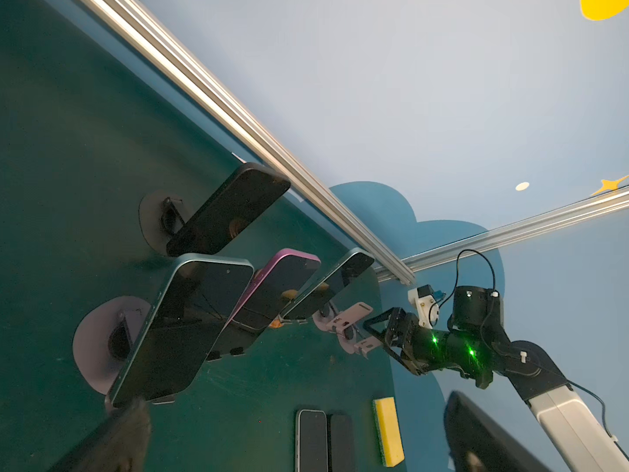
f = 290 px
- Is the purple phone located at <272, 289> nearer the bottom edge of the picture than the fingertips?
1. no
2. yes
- 1
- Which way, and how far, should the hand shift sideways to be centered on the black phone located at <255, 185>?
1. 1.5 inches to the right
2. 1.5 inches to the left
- 2
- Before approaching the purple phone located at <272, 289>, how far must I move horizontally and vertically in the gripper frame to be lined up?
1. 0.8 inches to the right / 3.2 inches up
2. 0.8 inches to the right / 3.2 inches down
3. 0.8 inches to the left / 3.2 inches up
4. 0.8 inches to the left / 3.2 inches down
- 4
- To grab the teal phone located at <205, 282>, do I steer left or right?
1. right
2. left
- 2
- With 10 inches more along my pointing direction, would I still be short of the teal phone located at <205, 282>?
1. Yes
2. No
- 2
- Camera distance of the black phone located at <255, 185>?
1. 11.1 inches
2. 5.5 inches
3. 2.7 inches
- 1
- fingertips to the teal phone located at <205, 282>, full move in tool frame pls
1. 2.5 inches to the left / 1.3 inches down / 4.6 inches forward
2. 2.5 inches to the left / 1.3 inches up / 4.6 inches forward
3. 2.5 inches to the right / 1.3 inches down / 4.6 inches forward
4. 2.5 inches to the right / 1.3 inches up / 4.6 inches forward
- 1
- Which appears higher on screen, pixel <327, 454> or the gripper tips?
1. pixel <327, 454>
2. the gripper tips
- 2
